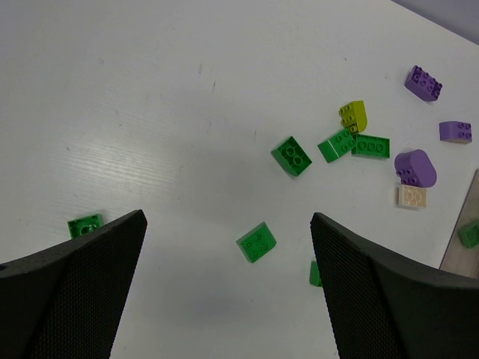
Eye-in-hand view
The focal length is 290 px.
If you nudge a selection box from the bright green lego near [288, 153] to the partly hidden green brick near [82, 226] on this image using arrow keys, do you press left or right? Answer: left
A person faces the camera. To push the bright green lego near [288, 153] toward the purple rounded brick near [415, 168], which way should they slide it, their left or right? Answer: left
